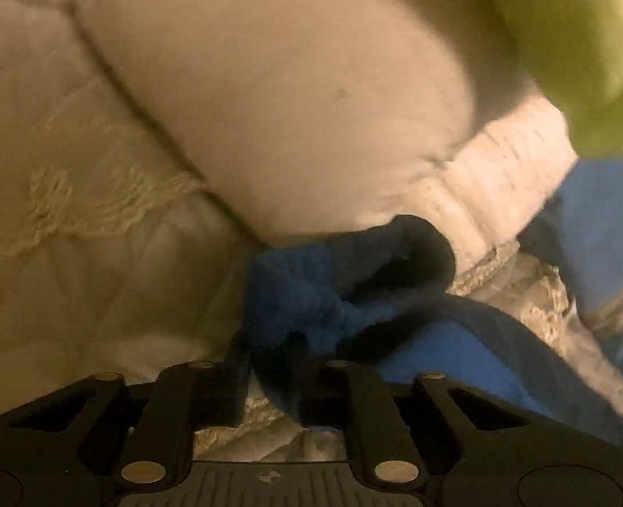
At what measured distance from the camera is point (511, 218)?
1.032 ft

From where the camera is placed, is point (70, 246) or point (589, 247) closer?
point (70, 246)

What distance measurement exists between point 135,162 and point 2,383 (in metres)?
0.149

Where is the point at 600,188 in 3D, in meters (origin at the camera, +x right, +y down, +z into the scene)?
(0.303, -0.066, 0.367)

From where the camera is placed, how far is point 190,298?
0.705ft

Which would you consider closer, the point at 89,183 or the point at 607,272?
the point at 89,183

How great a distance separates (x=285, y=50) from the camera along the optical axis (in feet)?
0.567

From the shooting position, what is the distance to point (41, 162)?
207mm

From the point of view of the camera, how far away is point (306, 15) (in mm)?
164

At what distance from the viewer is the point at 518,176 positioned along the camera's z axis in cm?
29.5

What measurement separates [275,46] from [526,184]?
0.230 meters

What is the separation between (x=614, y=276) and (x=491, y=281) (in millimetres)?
159

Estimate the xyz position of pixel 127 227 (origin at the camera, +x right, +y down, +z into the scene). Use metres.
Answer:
(-0.099, -0.014, 0.216)

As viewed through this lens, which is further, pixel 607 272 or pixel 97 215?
pixel 607 272

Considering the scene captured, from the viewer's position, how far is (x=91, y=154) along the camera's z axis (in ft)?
0.739

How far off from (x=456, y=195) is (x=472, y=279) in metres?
0.106

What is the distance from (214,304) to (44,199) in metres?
0.112

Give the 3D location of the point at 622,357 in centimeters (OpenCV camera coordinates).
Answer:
(35.9, 11.6, 38.1)

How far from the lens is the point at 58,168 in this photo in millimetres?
211

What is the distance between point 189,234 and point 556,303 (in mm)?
372

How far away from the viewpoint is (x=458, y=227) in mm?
294

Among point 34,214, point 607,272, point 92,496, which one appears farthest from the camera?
point 607,272

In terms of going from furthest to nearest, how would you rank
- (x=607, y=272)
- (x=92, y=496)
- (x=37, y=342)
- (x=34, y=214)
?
1. (x=607, y=272)
2. (x=34, y=214)
3. (x=37, y=342)
4. (x=92, y=496)
